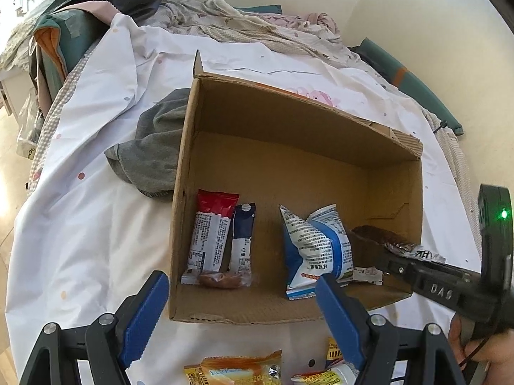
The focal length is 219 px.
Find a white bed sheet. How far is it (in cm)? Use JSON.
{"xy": [80, 220], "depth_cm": 21.5}
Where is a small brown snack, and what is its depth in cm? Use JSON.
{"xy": [221, 280], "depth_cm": 21.8}
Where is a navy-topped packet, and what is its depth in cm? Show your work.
Location: (242, 238)
Opposite edges: (239, 274), (245, 203)
Apparent size = √((245 − 239)² + (274 − 203)²) = 71 px
Physical size ≈ 7.7 cm
Depth = focal length × physical size / apparent size = 219 × 7.7 / 71 = 23.8 cm
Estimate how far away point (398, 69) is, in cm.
80.3
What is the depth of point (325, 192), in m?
0.28
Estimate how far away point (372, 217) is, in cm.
29.0
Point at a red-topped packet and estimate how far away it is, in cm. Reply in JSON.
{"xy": [210, 234], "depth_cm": 22.3}
